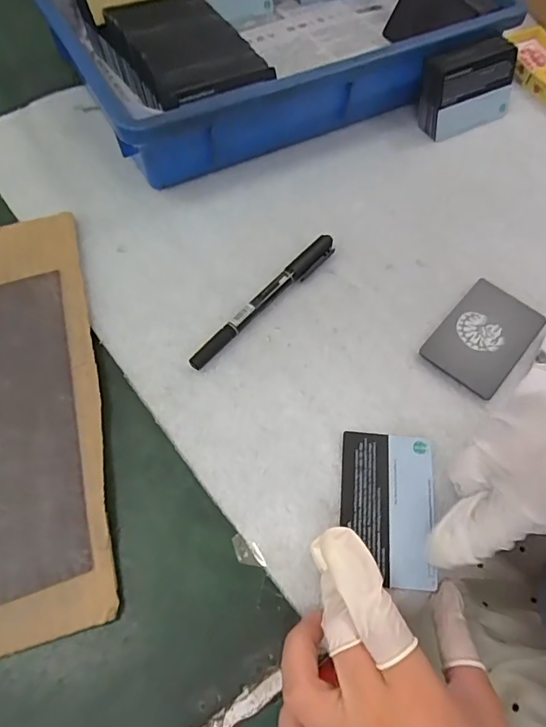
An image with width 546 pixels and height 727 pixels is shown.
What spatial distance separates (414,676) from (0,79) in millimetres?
552

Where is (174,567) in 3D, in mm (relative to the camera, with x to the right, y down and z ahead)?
(-53, 110, 250)

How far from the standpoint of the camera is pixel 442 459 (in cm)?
27.7

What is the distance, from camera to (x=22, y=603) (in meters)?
0.231

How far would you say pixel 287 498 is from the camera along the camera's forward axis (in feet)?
0.862

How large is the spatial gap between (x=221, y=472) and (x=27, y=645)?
12.4 cm

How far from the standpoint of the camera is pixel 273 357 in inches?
12.25

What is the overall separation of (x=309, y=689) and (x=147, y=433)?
161 mm

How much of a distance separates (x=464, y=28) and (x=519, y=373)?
289 millimetres

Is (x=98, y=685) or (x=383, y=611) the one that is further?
(x=98, y=685)

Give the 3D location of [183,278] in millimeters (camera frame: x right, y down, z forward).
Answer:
(-64, -60, 342)

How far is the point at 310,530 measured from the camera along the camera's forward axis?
0.838 ft

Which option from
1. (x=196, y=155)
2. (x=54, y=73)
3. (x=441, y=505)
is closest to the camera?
(x=441, y=505)

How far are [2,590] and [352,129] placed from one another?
42.4 centimetres

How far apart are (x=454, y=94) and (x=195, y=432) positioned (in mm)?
352

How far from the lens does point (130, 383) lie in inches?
11.84

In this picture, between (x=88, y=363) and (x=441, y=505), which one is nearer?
(x=441, y=505)

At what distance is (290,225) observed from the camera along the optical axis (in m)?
0.370

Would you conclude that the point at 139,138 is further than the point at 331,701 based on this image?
Yes

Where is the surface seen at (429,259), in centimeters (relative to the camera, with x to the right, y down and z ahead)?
(11.7, -7.7, 35.3)

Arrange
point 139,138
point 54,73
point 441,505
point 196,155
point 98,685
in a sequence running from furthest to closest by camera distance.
point 54,73
point 196,155
point 139,138
point 441,505
point 98,685

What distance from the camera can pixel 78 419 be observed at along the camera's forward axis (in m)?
0.279

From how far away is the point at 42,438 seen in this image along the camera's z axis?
27.3 centimetres
